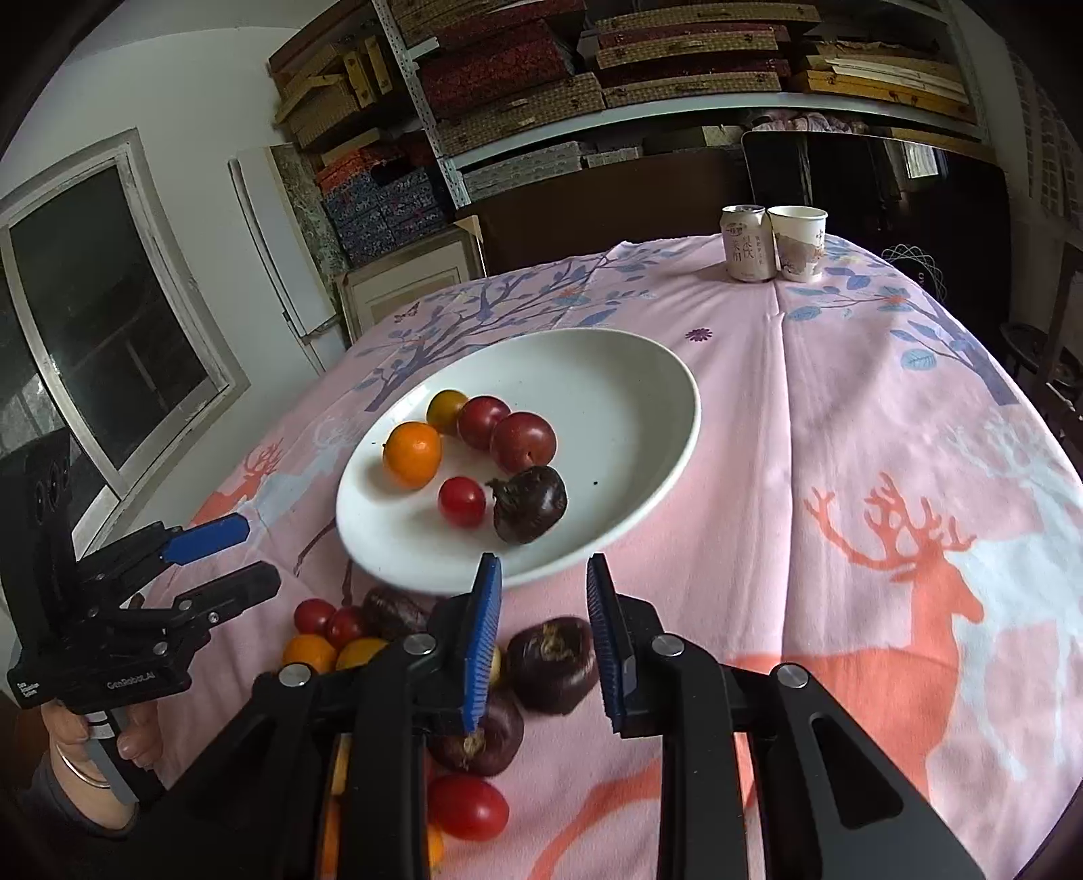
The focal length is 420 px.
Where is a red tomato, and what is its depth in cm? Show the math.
Location: (460, 499)
Edge pixels: (457, 525), (466, 477)
Apparent size = sqrt((466 - 457)^2 + (525 - 477)^2) = 49 px
Physical size: about 2.9 cm
Depth = focal length * physical size / apparent size = 420 * 2.9 / 49 = 24.9 cm
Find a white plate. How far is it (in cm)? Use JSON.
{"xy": [618, 399], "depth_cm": 30.2}
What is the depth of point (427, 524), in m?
0.267
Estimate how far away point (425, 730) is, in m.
0.062
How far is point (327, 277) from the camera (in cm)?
142.8
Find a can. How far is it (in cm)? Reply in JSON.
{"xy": [746, 224], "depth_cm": 38.0}
